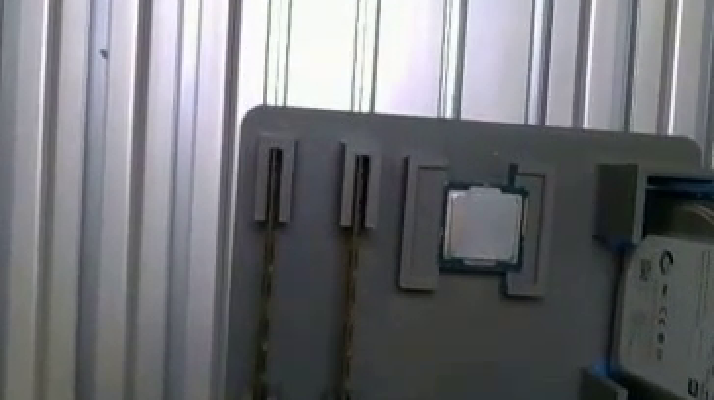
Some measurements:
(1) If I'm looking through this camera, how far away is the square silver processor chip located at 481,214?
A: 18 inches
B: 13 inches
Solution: B
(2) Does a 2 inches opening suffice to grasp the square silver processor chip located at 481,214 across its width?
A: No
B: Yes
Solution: B
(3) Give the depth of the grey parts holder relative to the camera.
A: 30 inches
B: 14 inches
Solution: B
